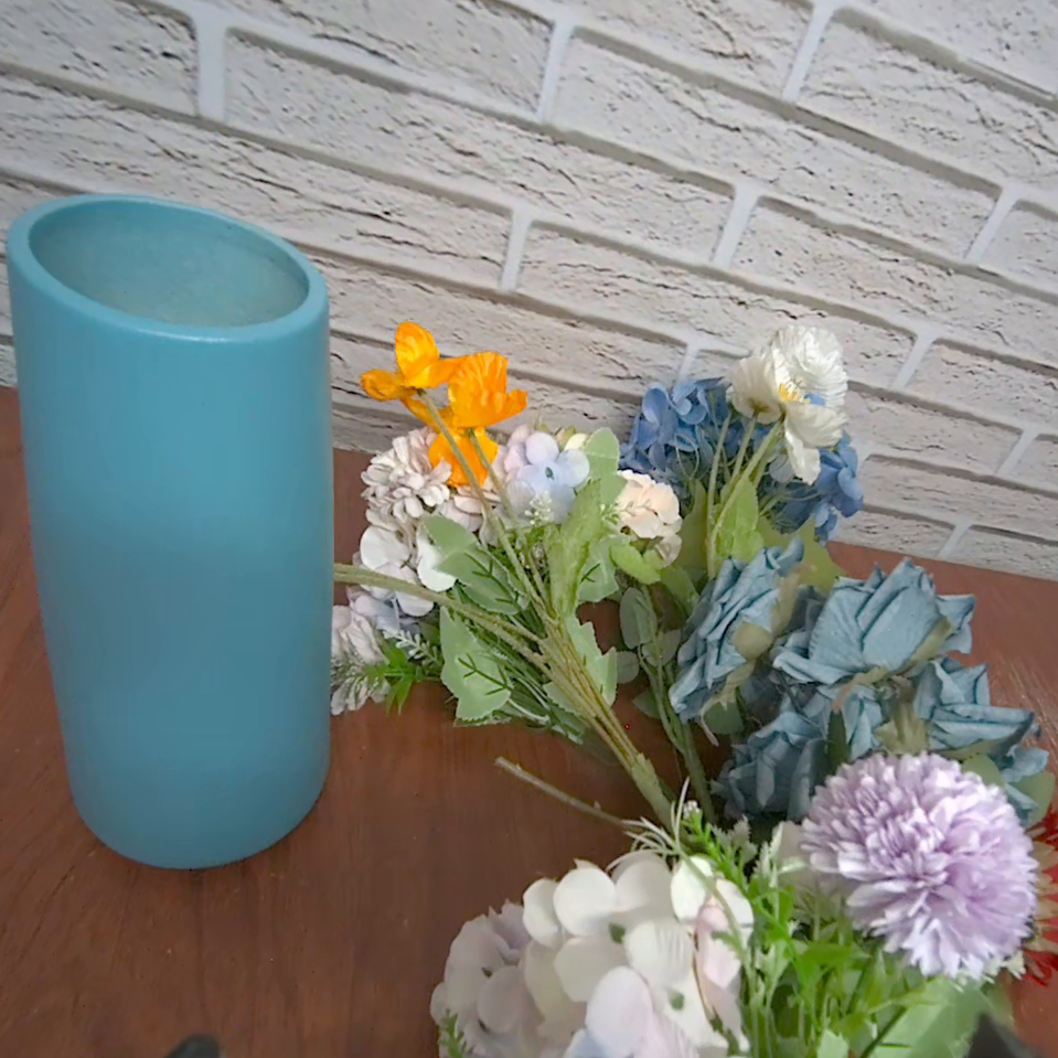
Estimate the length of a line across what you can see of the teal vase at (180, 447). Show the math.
Actual size ≈ 21.9 cm
Opposite edges: (161, 202), (214, 864)
Size in the image = √((214 − 161)² + (864 − 202)²) = 664 px
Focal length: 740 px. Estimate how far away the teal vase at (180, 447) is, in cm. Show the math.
Depth = focal length × actual size / size in the image = 740 × 21.9 / 664 = 24.4 cm
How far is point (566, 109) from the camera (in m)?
0.42
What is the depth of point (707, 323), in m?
0.52
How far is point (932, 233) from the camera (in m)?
0.49
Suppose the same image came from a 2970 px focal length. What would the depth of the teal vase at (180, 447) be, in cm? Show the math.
Depth = focal length × actual size / size in the image = 2970 × 21.9 / 664 = 98.0 cm
